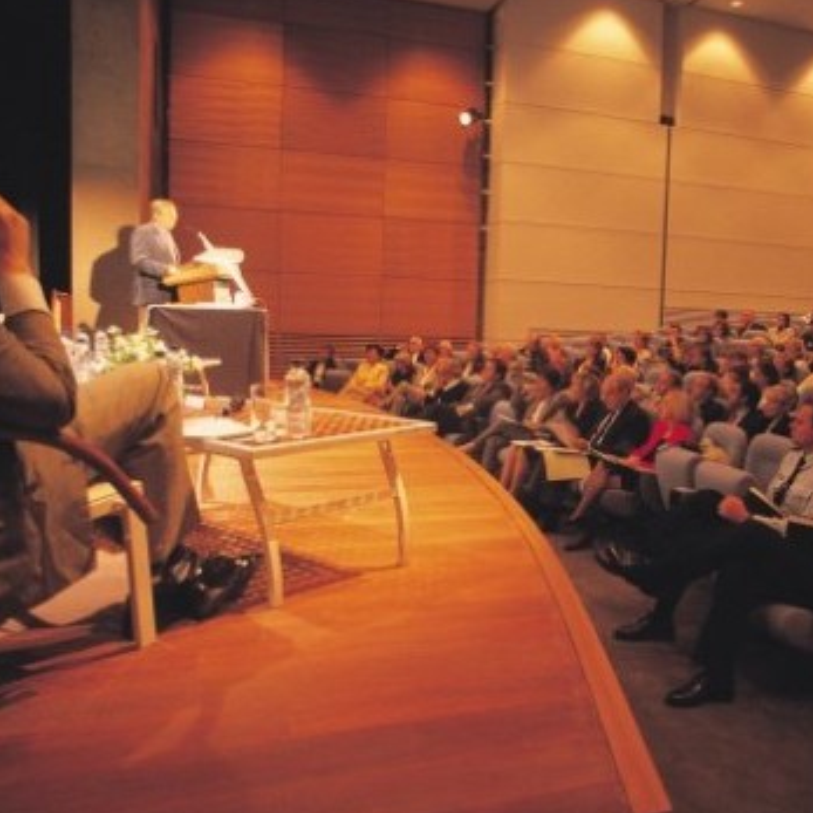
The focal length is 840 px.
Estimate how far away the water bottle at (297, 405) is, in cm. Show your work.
Opposite edges: (297, 365), (297, 437)
Actual size ≈ 20.0 cm
Size in pixels = 437 - 365 = 72 px
Distance from the camera = focal length · actual size / size in pixels = 840 · 20.0 / 72 = 233.3 cm
